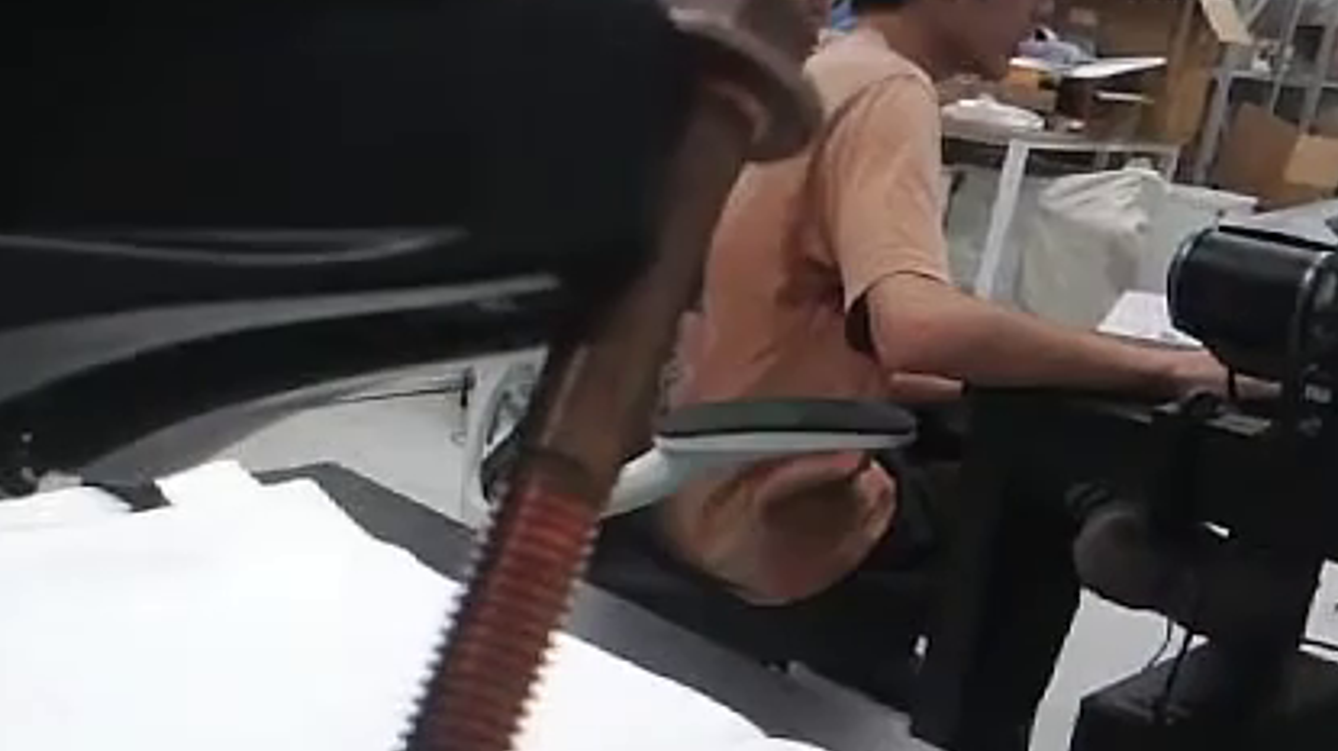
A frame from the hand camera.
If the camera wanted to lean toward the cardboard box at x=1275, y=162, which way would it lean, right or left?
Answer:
Right.
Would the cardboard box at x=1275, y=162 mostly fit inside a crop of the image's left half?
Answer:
No.
